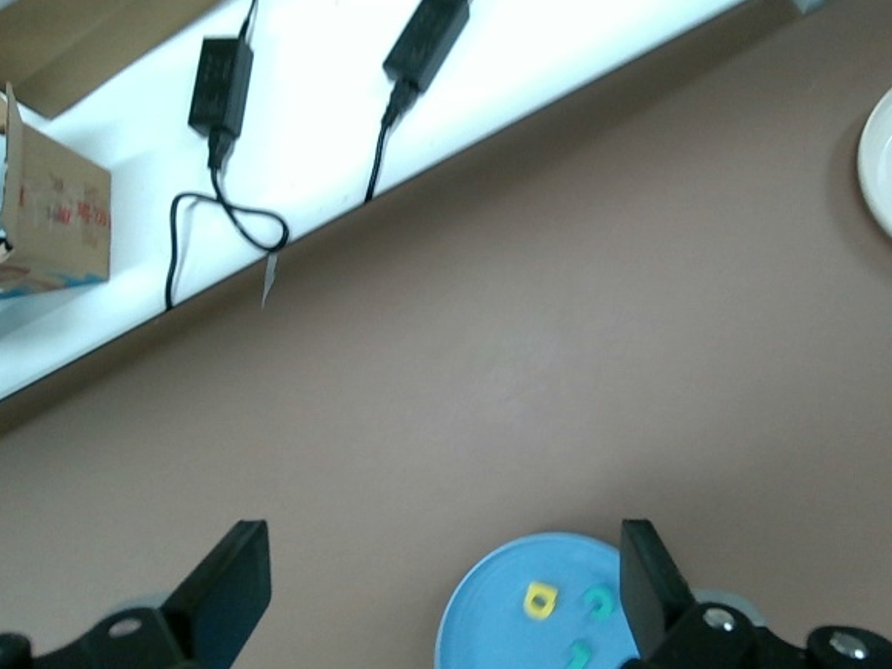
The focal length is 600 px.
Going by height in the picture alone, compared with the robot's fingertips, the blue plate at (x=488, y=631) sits lower.
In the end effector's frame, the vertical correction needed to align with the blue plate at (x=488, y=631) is 23.9 cm down.
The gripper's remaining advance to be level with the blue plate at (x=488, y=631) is 31.4 cm.
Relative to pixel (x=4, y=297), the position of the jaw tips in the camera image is lower.
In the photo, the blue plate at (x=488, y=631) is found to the right of the gripper.
